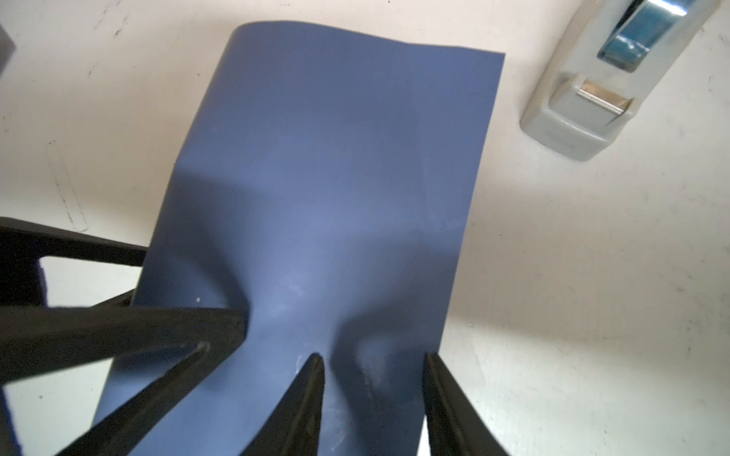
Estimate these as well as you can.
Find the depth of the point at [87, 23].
24.5 centimeters
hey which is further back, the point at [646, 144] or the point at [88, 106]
The point at [88, 106]
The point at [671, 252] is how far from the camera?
16.4 centimeters
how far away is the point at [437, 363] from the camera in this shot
8.8 centimeters
